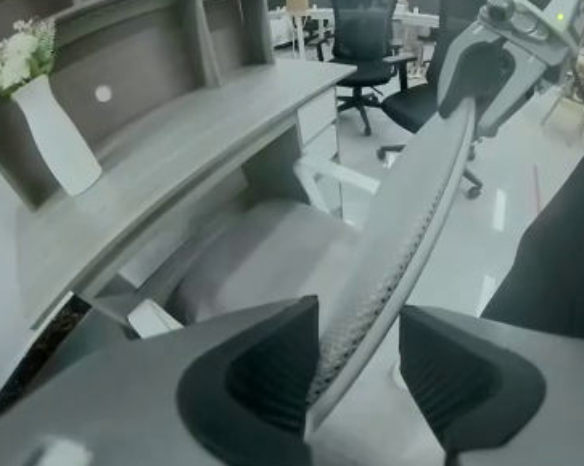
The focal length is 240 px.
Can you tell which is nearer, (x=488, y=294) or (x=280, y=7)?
(x=488, y=294)

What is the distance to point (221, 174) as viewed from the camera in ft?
1.74

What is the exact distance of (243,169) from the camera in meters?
1.03

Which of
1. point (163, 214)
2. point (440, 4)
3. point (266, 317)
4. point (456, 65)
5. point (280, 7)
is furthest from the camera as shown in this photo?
point (280, 7)

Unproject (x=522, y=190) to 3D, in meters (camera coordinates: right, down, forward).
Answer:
(1.392, -0.208, 1.045)

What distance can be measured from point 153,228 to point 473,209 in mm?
1382

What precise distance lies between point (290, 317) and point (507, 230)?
138.1cm

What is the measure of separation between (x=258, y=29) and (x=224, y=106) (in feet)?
1.41

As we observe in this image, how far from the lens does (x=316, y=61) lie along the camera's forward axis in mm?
752

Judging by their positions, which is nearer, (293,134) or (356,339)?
(356,339)

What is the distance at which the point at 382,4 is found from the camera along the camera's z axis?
117.0cm

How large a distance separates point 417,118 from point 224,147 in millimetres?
891

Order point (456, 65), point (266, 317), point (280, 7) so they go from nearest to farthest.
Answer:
point (266, 317)
point (456, 65)
point (280, 7)

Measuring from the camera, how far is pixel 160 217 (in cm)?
44.9

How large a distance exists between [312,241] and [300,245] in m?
0.04

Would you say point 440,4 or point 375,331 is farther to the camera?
point 440,4

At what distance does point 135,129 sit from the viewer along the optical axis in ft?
2.03

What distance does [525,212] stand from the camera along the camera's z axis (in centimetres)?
96.3

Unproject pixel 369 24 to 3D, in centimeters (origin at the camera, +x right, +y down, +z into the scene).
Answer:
(49.2, -152.6, 130.8)

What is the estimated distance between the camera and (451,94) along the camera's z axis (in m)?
0.19

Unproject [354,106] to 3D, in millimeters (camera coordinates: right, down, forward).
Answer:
(458, -979, 1665)

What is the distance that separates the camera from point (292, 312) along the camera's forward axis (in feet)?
0.36

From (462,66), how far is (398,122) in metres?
0.96
